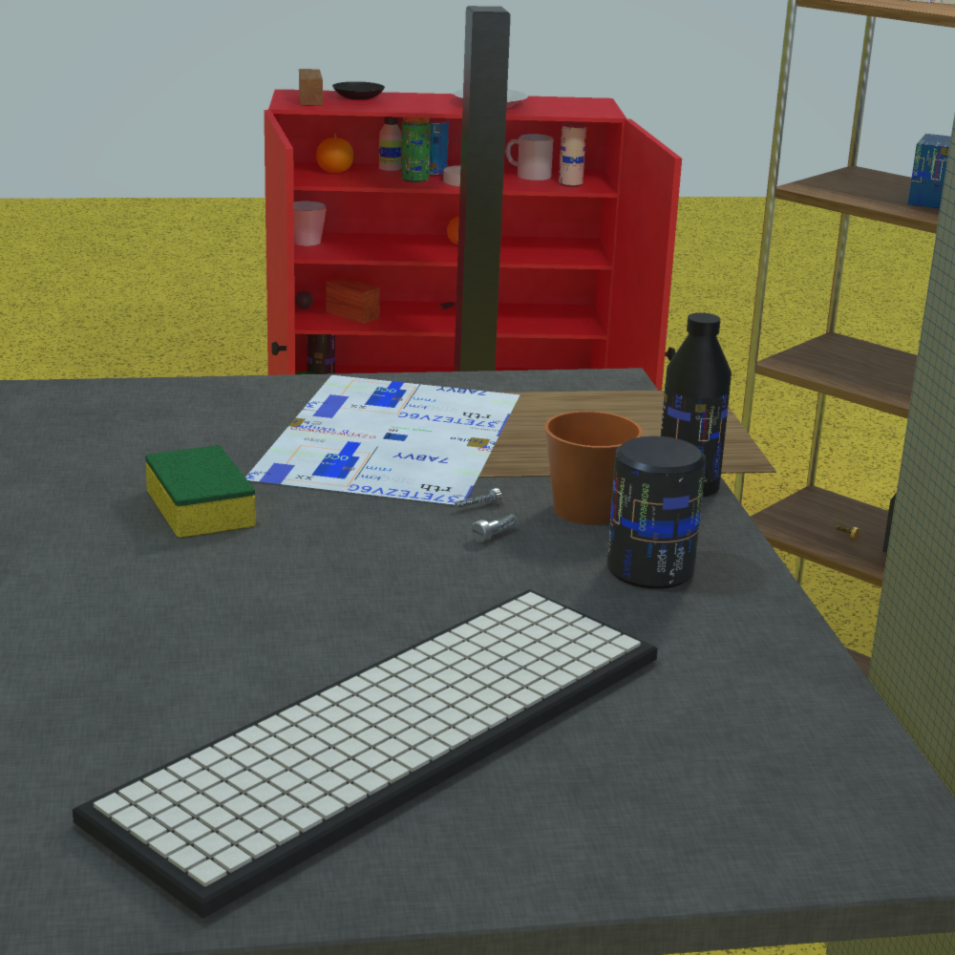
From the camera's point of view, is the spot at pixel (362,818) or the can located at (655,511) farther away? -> the can located at (655,511)
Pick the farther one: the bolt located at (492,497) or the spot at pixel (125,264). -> the spot at pixel (125,264)
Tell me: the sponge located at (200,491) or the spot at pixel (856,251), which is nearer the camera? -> the sponge located at (200,491)
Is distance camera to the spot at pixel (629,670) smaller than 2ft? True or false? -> false
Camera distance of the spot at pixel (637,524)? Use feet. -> 4.4ft
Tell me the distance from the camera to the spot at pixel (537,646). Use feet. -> 4.0ft
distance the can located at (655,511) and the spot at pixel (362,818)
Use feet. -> 1.3ft
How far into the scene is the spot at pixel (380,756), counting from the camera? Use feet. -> 3.5ft
